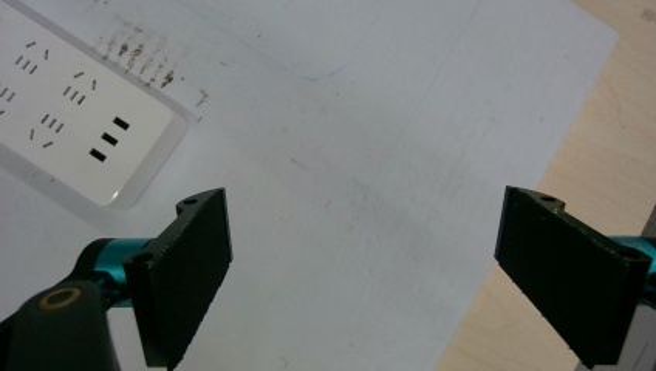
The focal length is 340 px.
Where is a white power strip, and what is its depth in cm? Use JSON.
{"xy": [73, 116], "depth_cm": 24.2}
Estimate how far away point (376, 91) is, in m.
0.286
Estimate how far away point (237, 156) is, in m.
0.273
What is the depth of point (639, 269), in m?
0.061
